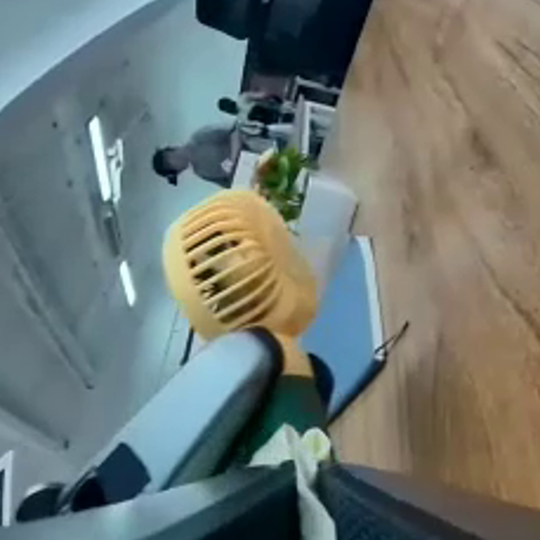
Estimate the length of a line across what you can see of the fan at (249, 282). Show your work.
True size ~ 5.7 cm
Endpoints: (188, 320), (301, 251)
Apparent size = sqrt((301 - 188)**2 + (320 - 251)**2) = 132 px
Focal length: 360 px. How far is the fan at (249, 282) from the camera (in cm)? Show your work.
Distance = focal length * true size / apparent size = 360 * 5.7 / 132 = 15.5 cm
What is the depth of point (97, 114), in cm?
415.8
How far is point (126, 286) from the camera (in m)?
5.960
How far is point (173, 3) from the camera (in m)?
3.007
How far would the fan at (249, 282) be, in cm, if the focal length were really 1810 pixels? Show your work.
Distance = focal length * true size / apparent size = 1810 * 5.7 / 132 = 78.2 cm
